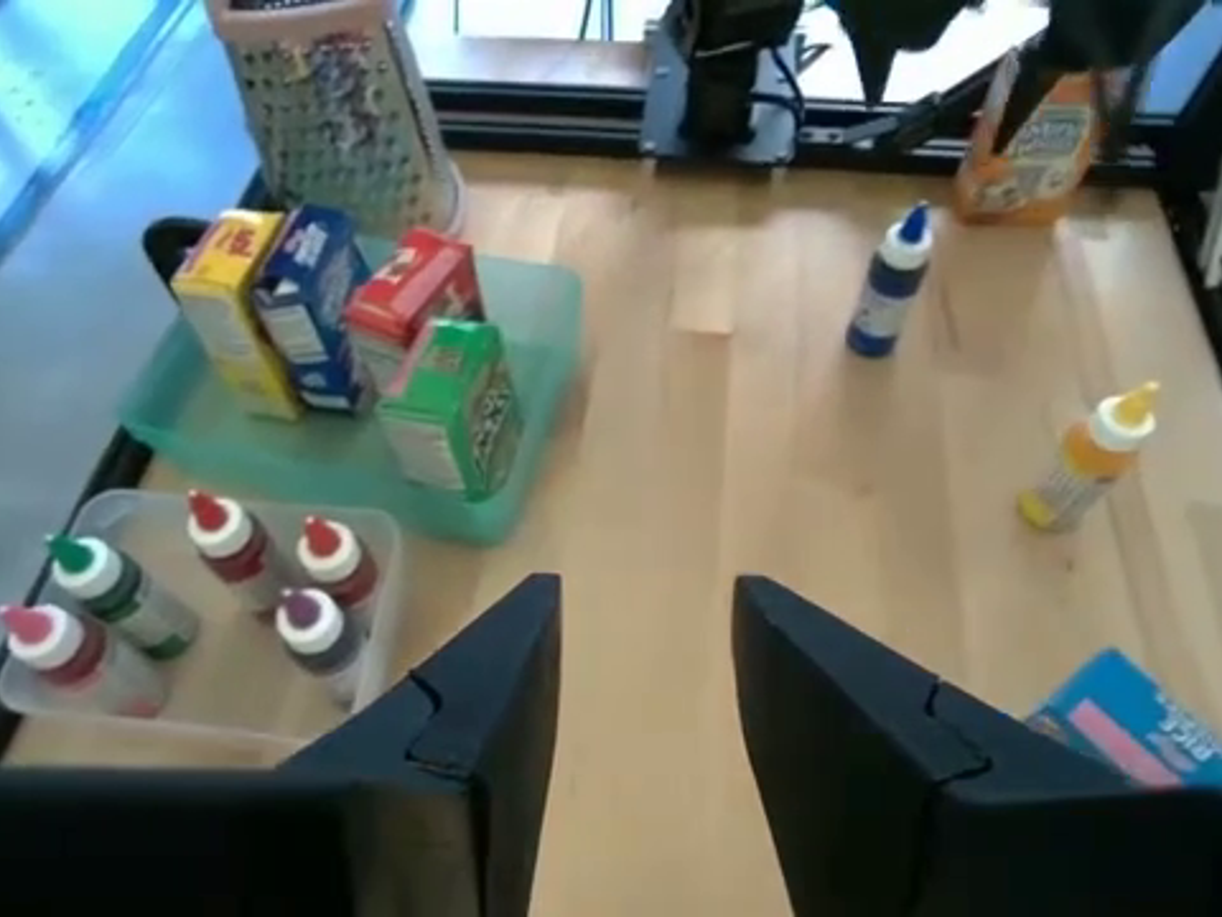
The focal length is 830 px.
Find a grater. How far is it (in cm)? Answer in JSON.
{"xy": [319, 52], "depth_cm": 52.3}
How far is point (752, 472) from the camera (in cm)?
52.9
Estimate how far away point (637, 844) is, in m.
0.413
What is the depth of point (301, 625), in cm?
37.9
